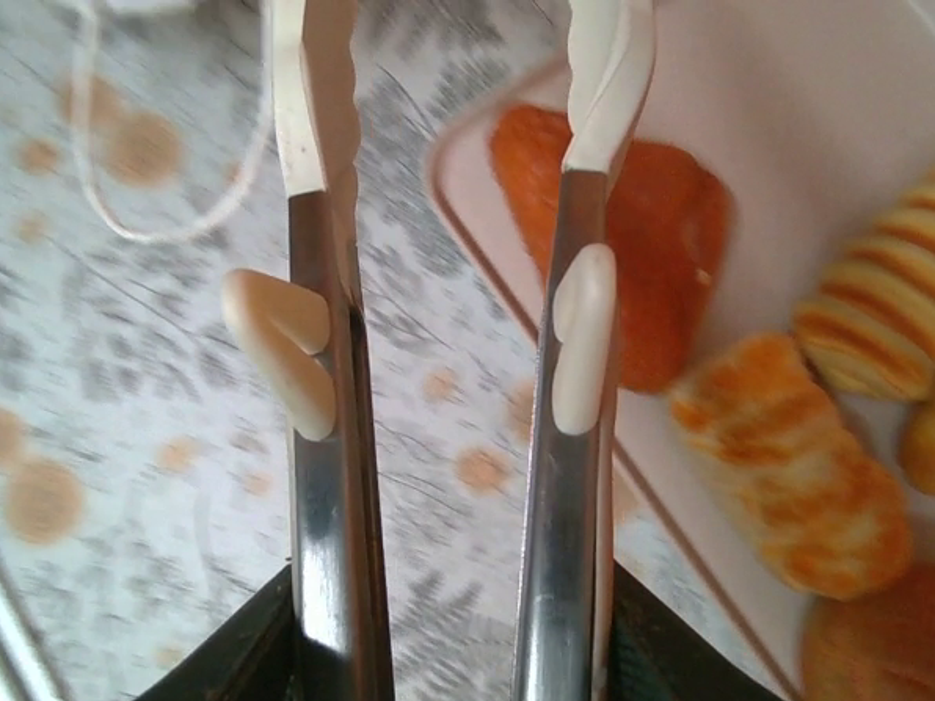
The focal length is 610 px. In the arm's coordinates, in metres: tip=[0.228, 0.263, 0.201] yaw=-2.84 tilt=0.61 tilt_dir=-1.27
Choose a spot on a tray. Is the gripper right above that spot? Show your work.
Tray: pixel (810, 94)
Spot straight below the gripper: (447, 509)
Gap right in the image ~ 0.186 m
Gap up in the image ~ 0.200 m
Image right, in the arm's axes = (cos(yaw), sin(yaw)) = (cos(-2.84), sin(-2.84)) = (-0.955, -0.297)
Image up, in the arm's axes = (-sin(yaw), cos(yaw)) = (0.297, -0.955)
Move = gap right * image right + gap up * image up = 0.186 * (-0.955, -0.297) + 0.200 * (0.297, -0.955) = (-0.118, -0.246) m
Goal = tip + move = (0.228, 0.263) + (-0.118, -0.246) = (0.110, 0.017) m
Distance to move = sqrt((-0.118)**2 + (-0.246)**2) = 0.273 m
Lined up (within 0.02 m)? 0.273 >= 0.02, so no
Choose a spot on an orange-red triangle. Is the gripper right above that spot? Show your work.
Orange-red triangle: pixel (653, 251)
Spot straight below the gripper: (447, 509)
Gap right in the image ~ 0.089 m
Gap up in the image ~ 0.106 m
Image right, in the arm's axes = (cos(yaw), sin(yaw)) = (cos(-2.84), sin(-2.84)) = (-0.955, -0.297)
Image up, in the arm's axes = (-sin(yaw), cos(yaw)) = (0.297, -0.955)
Move = gap right * image right + gap up * image up = 0.089 * (-0.955, -0.297) + 0.106 * (0.297, -0.955) = (-0.054, -0.128) m
Goal = tip + move = (0.228, 0.263) + (-0.054, -0.128) = (0.174, 0.135) m
Distance to move = sqrt((-0.054)**2 + (-0.128)**2) = 0.139 m
Lined up (within 0.02 m)? 0.139 >= 0.02, so no
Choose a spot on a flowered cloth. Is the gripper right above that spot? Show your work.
Flowered cloth: pixel (167, 471)
Spot straight below the gripper: (447, 509)
Gap right in the image ~ -0.133 m
Gap up in the image ~ 0.019 m
Image right, in the arm's axes = (cos(yaw), sin(yaw)) = (cos(-2.84), sin(-2.84)) = (-0.955, -0.297)
Image up, in the arm's axes = (-sin(yaw), cos(yaw)) = (0.297, -0.955)
Move = gap right * image right + gap up * image up = -0.133 * (-0.955, -0.297) + 0.019 * (0.297, -0.955) = (0.133, 0.021) m
Goal = tip + move = (0.228, 0.263) + (0.133, 0.021) = (0.361, 0.284) m
Distance to move = sqrt(0.133**2 + 0.021**2) = 0.135 m
Lined up (within 0.02 m)? 0.135 >= 0.02, so no
